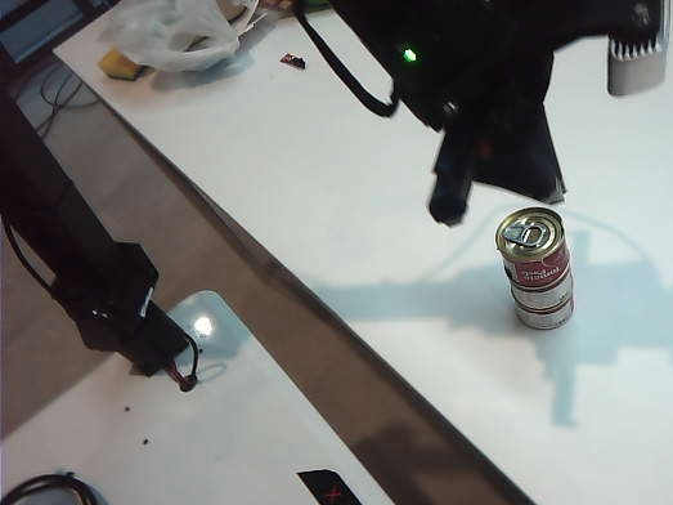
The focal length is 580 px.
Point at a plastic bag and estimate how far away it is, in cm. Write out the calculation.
Location: (156, 32)
Endpoints: (111, 36), (237, 36)
Span in the image = 237 − 111 = 126 px
Physical span ≈ 17.9 cm
Distance from the camera = focal length × physical span ÷ span in the image = 580 × 17.9 ÷ 126 = 82.4 cm
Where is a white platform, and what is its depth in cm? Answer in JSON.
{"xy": [659, 424], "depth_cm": 46.4}
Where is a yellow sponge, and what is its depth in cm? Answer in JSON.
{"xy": [116, 65], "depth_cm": 94.5}
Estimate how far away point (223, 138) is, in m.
0.812
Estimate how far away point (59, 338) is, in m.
1.717
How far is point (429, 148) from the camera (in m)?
0.694
